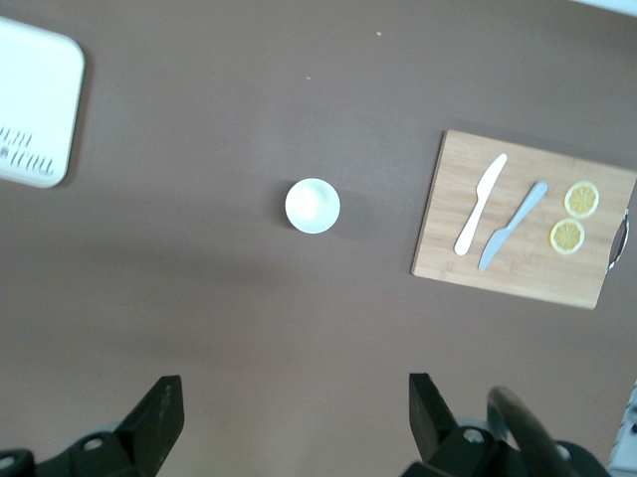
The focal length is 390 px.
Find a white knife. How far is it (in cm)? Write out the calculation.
Location: (485, 186)
Opposite edges: (457, 253), (499, 156)
Apparent size = sqrt((499 - 457)**2 + (253 - 156)**2) = 106 px
Physical size ~ 16.8 cm
Depth = focal length * physical size / apparent size = 390 * 16.8 / 106 = 61.8 cm
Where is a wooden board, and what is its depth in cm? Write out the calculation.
Location: (528, 268)
Opposite edges: (508, 292), (540, 150)
Apparent size = sqrt((540 - 508)**2 + (292 - 150)**2) = 146 px
Physical size ~ 23.8 cm
Depth = focal length * physical size / apparent size = 390 * 23.8 / 146 = 63.6 cm
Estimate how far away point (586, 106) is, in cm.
62.0
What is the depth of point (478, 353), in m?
0.67
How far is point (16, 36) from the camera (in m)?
0.55
